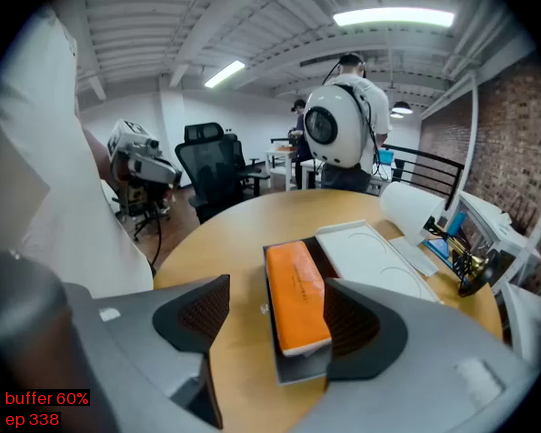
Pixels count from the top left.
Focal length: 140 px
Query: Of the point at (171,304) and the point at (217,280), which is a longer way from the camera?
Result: the point at (217,280)
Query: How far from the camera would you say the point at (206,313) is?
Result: 6.2 centimetres
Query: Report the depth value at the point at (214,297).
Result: 7.0 centimetres
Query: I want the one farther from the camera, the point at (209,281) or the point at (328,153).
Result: the point at (328,153)
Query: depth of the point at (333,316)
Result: 6.8 centimetres
